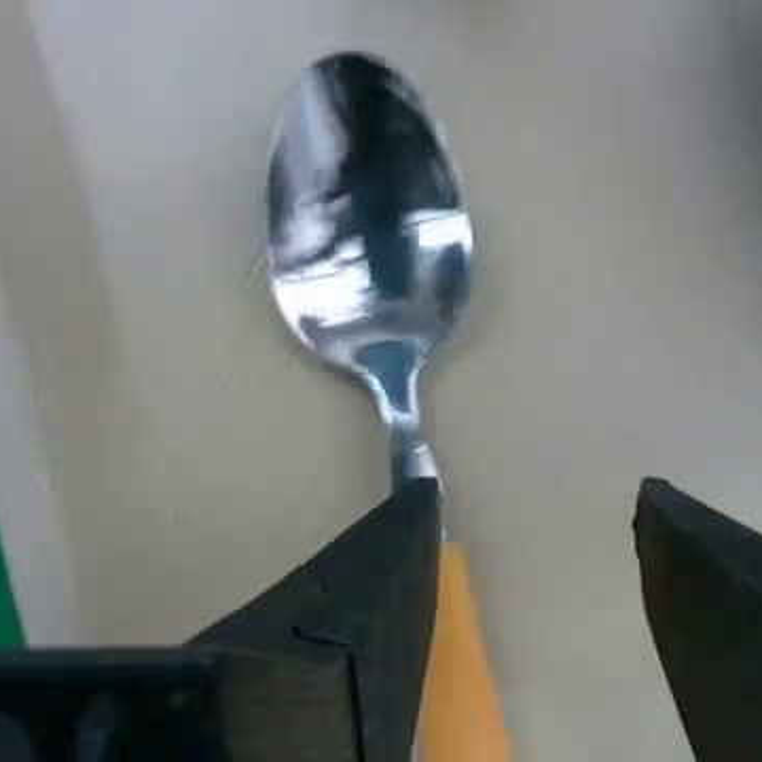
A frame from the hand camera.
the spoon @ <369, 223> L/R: left
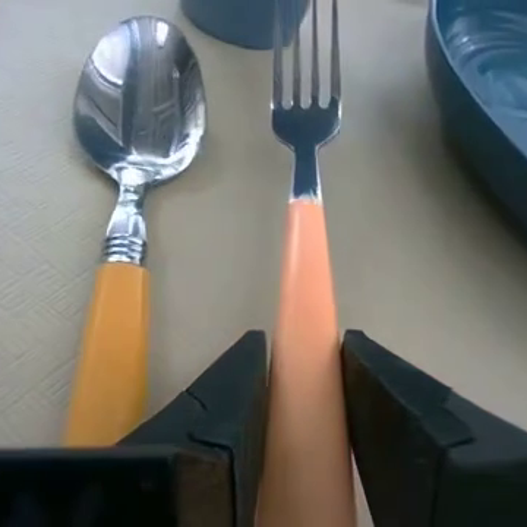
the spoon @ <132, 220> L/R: left
